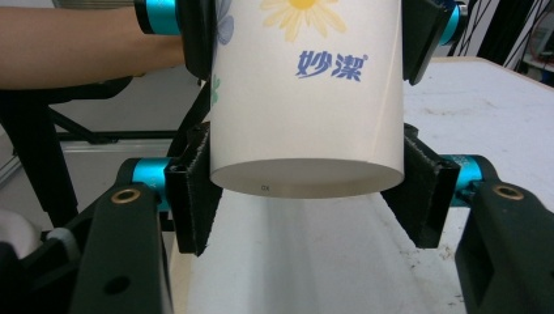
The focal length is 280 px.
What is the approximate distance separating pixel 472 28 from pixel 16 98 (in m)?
1.48

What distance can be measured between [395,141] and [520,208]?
32mm

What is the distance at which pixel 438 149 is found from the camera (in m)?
0.29

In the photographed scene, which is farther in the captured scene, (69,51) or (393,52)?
(69,51)

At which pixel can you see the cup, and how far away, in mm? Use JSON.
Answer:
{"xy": [303, 98], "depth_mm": 71}

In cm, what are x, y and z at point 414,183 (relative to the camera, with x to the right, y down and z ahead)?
(4.3, 0.8, 8.8)

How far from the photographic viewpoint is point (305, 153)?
7.0 centimetres

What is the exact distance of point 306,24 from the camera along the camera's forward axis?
0.07 m

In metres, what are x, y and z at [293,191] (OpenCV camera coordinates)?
(0.006, 0.012, 0.100)

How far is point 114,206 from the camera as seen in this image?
0.226 feet

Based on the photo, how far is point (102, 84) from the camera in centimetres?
35.1

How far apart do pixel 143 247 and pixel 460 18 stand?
0.12 m

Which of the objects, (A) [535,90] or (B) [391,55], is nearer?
(B) [391,55]

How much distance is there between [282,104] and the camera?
0.234ft

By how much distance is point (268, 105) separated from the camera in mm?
72

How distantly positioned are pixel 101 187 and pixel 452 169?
133.1cm

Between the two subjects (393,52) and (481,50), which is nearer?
(393,52)

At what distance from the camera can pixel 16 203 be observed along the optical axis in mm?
1120
